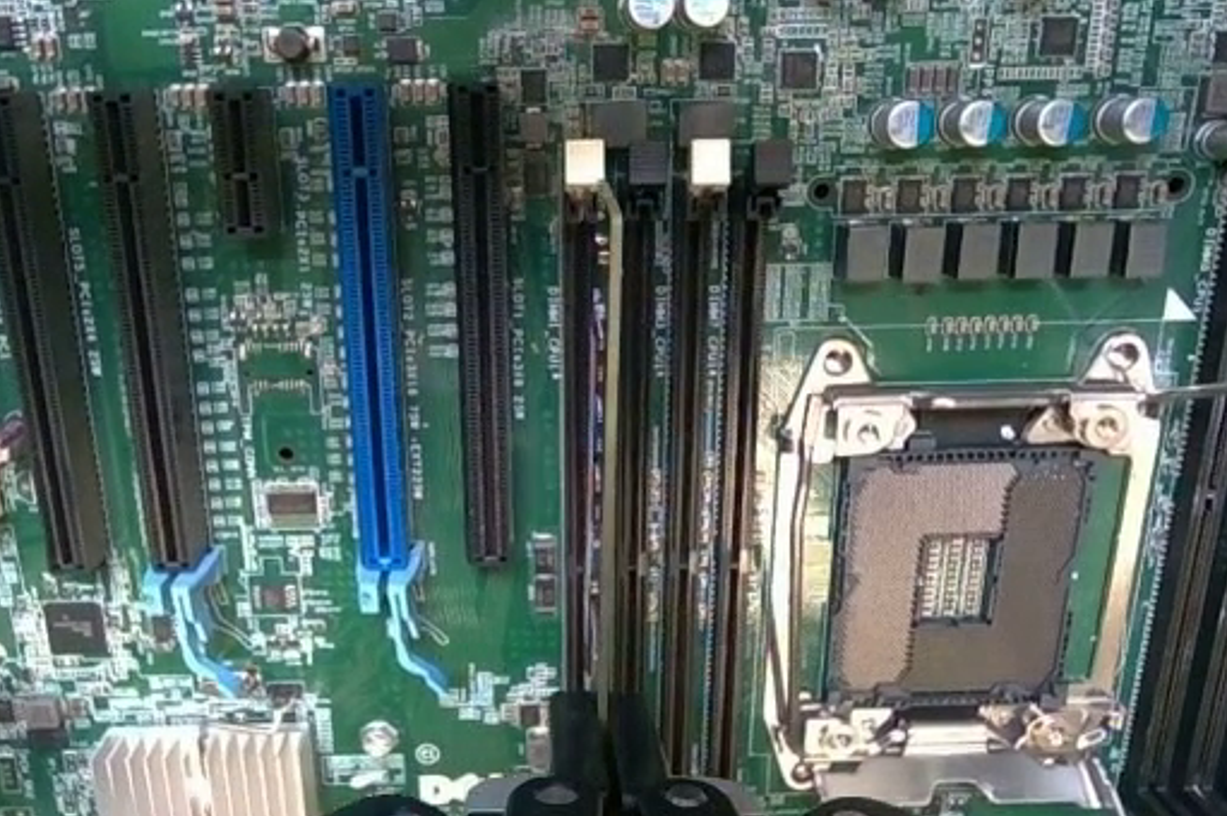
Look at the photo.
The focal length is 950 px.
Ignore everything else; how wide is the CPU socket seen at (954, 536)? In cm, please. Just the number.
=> 7.8
